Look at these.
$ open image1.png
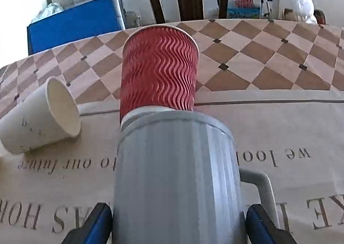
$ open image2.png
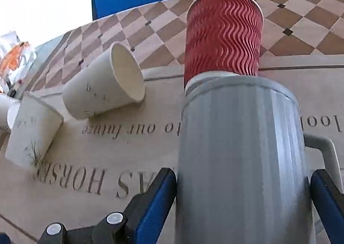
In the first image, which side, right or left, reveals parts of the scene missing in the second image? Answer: Right.
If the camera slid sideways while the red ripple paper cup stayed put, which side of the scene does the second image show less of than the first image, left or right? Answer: Right.
